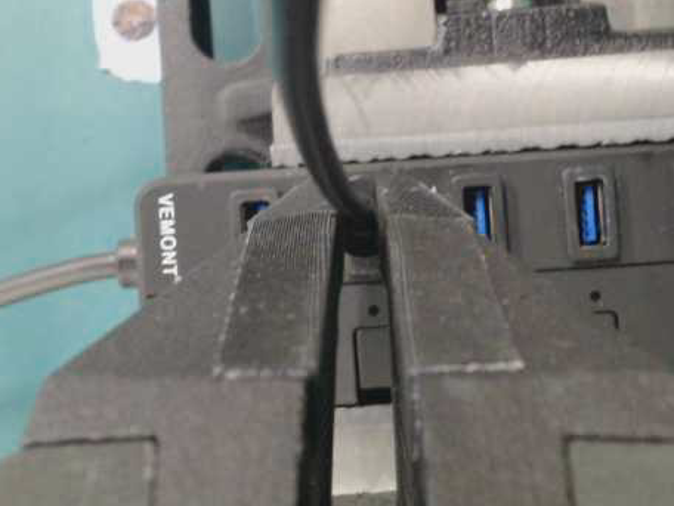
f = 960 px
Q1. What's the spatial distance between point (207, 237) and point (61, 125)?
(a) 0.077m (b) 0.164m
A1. a

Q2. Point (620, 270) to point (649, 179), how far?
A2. 0.018m.

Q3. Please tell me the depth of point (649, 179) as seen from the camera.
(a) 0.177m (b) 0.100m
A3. a

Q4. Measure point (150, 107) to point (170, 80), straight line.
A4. 0.013m.

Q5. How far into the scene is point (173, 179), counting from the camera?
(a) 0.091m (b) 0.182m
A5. b

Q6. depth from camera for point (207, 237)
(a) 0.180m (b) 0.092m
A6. a

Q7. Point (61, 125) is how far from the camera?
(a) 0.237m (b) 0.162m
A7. a

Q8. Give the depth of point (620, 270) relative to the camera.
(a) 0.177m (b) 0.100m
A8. a

